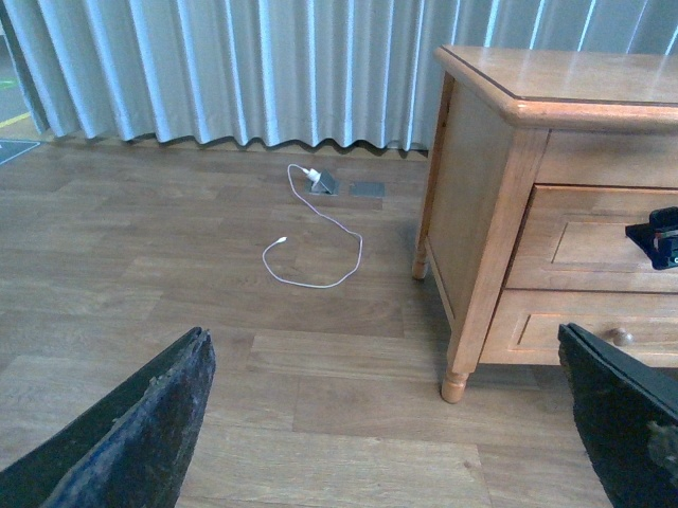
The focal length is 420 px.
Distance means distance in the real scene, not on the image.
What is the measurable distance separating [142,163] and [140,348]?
3.441 feet

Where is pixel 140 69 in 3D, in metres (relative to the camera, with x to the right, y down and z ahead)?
(-0.751, -0.723, 1.587)

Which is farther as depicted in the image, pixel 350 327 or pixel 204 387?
pixel 350 327

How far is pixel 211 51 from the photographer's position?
5.071ft

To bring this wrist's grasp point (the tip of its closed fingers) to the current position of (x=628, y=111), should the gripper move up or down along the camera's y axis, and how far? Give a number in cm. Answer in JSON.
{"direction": "up", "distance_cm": 17.0}

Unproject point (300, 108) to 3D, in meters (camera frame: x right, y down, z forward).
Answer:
(-0.153, -0.603, 1.677)

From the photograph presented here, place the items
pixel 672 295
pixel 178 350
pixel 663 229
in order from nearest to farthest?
pixel 178 350
pixel 663 229
pixel 672 295

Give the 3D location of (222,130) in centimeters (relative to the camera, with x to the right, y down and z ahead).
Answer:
(-47.5, -53.1, 173.0)

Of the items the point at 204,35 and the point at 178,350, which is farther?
the point at 204,35

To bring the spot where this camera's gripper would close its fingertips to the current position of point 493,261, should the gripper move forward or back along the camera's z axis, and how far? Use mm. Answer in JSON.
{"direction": "forward", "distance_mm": 437}

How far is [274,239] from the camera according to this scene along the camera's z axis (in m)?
1.171

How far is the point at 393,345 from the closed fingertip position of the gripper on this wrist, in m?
0.764

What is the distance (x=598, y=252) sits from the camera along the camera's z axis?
20.87 inches

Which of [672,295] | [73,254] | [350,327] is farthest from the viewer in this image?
[73,254]

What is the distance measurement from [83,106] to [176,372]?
1963mm

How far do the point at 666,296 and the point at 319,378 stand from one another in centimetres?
54.8

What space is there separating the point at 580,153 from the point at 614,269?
0.597ft

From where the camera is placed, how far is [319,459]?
636 mm

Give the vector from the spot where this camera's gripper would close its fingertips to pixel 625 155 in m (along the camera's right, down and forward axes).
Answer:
(0.304, -0.136, 0.356)

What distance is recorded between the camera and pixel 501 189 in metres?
0.481

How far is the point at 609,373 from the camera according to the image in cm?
8.1

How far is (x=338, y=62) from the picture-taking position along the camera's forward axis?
1567 mm

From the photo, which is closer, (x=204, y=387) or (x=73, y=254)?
(x=204, y=387)

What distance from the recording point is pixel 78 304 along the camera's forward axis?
3.054 ft

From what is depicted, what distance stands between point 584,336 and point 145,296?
996 mm

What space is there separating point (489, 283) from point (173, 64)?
4.963 ft

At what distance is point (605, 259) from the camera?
1.759 feet
